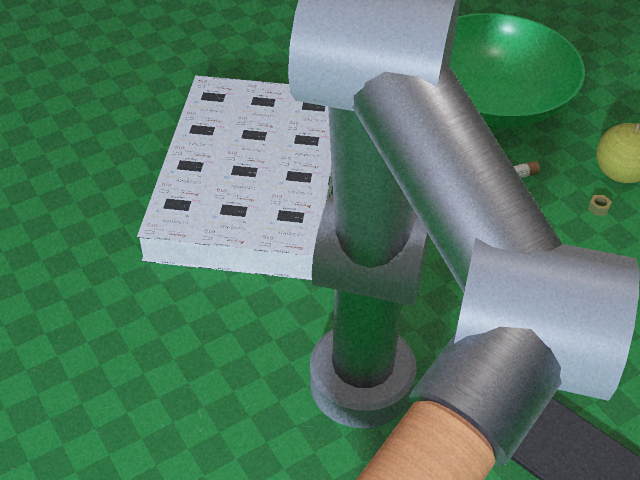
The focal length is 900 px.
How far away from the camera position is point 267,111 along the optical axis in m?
0.97

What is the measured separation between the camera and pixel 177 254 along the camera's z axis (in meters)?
0.85

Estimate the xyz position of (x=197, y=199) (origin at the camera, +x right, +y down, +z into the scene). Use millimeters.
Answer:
(-119, -39, 875)

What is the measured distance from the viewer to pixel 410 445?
14.93 inches

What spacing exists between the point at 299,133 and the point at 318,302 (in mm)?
201

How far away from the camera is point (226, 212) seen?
864mm

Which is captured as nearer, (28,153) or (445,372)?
(445,372)

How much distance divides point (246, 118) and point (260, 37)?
0.20m

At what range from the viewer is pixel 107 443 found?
2.410 ft

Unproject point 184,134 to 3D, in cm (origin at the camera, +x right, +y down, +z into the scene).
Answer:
(-14.1, -11.0, 93.9)

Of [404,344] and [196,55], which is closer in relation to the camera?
[404,344]

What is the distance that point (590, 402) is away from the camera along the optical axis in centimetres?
76.7

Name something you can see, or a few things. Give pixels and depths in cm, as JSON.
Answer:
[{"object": "nut", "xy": [599, 201], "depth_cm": 92.4}, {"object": "book", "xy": [241, 181], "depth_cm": 89.3}]

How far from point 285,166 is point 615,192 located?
0.34 metres

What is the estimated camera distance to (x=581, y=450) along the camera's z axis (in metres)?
0.73

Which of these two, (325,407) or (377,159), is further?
(325,407)

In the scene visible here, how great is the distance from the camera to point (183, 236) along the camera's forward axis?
0.84m

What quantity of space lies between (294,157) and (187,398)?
0.28 metres
